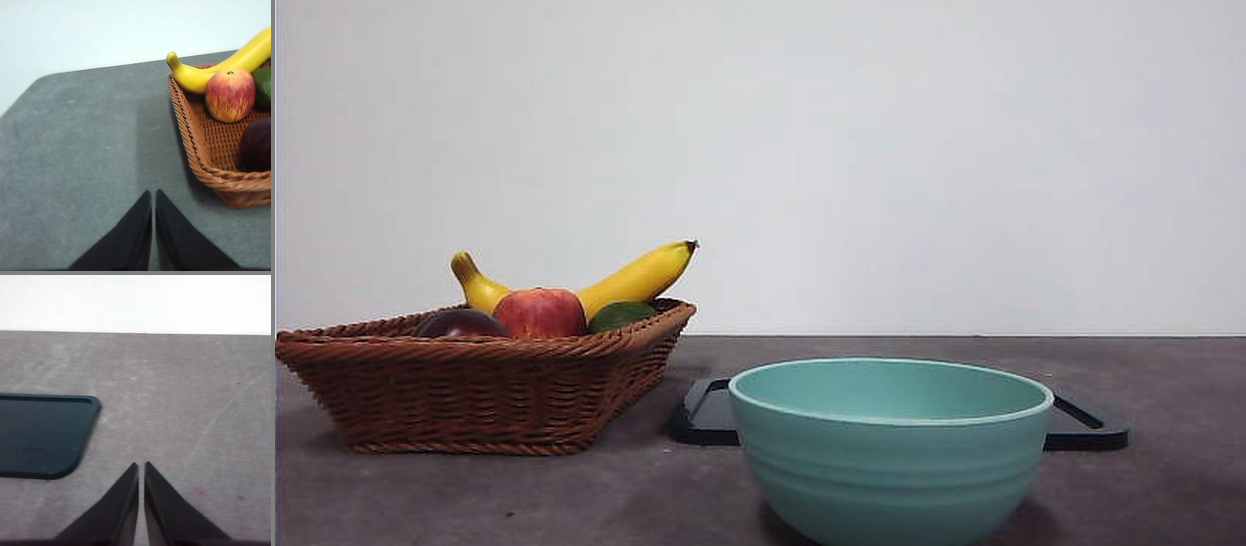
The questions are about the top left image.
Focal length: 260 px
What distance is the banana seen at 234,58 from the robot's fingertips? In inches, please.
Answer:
13.6 inches
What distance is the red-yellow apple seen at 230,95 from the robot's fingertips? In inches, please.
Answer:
10.0 inches
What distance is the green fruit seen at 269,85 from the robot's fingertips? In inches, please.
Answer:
12.1 inches
